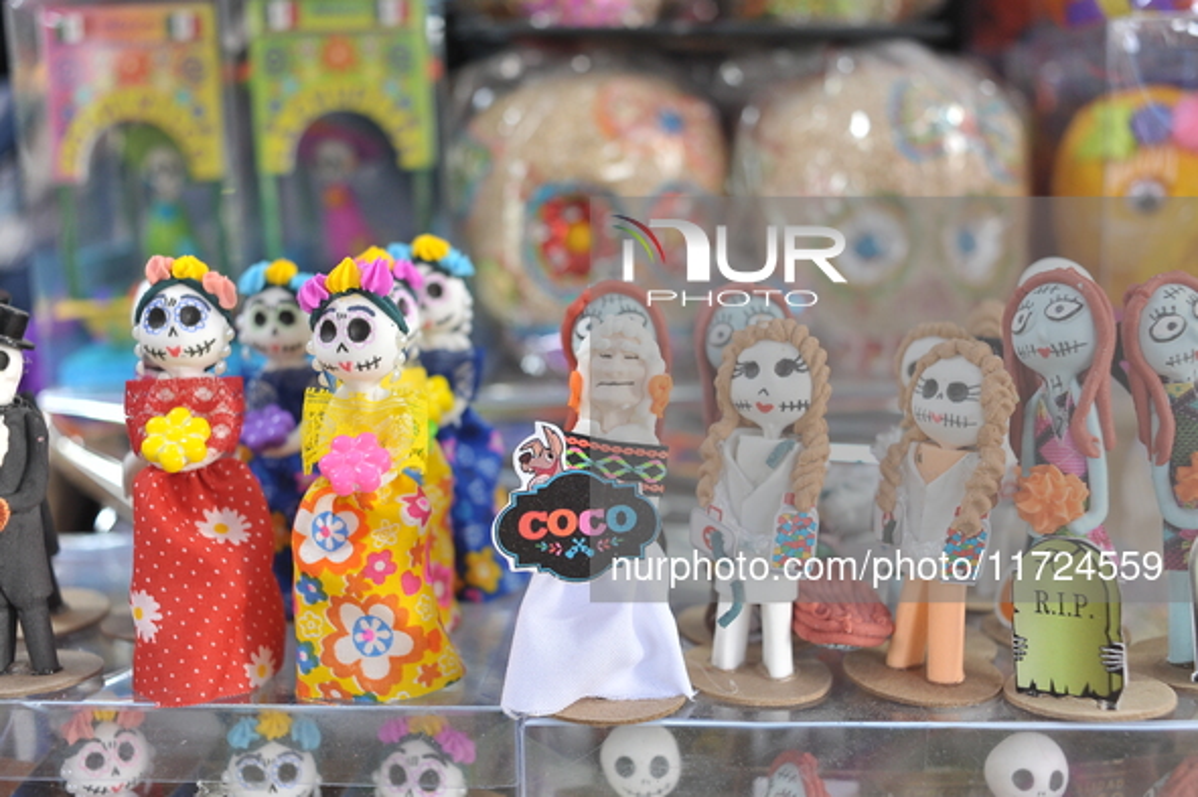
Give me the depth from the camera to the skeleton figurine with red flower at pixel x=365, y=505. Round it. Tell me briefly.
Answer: 59 cm or so.
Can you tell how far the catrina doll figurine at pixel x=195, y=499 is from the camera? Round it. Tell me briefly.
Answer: It's 60 cm away.
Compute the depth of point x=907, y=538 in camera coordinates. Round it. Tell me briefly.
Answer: About 59 cm.
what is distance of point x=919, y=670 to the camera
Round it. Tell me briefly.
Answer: 60 cm from the camera.
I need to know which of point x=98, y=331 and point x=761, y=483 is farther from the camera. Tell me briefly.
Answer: It would be point x=98, y=331.
